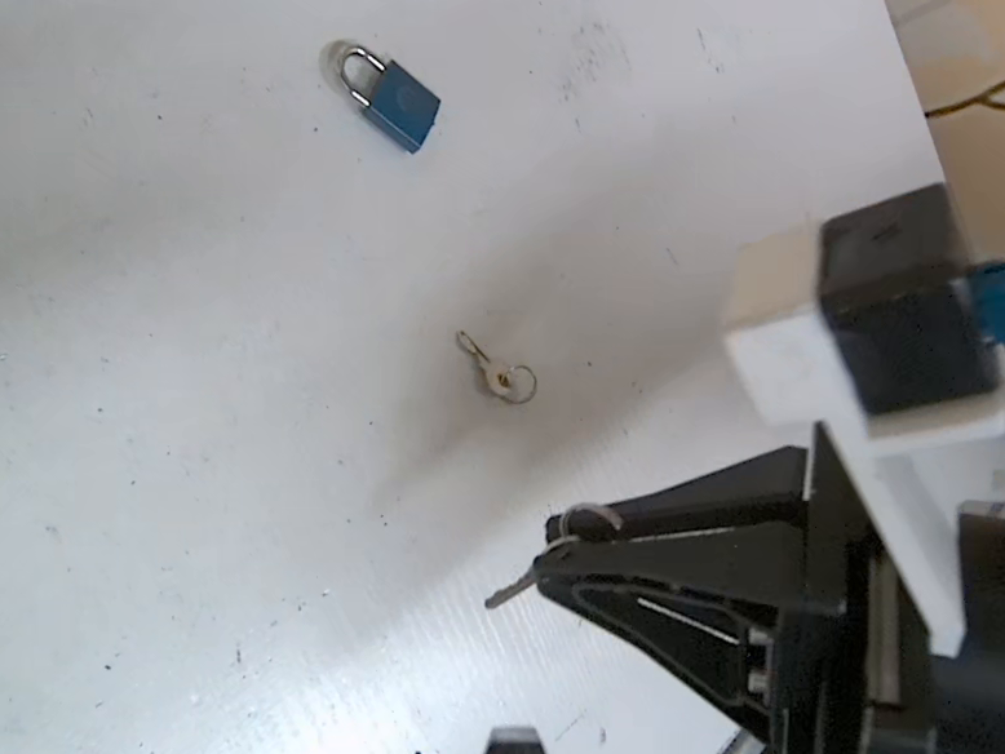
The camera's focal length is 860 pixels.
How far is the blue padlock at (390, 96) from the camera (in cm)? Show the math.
Actual size ≈ 4.5 cm
Opposite edges: (334, 52), (431, 129)
Size in pixels = sqrt((431 - 334)^2 + (129 - 52)^2) = 124 px
Depth = focal length * actual size / size in pixels = 860 * 4.5 / 124 = 31.2 cm
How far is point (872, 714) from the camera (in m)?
0.194
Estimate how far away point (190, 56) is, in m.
0.293
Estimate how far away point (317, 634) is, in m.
0.290
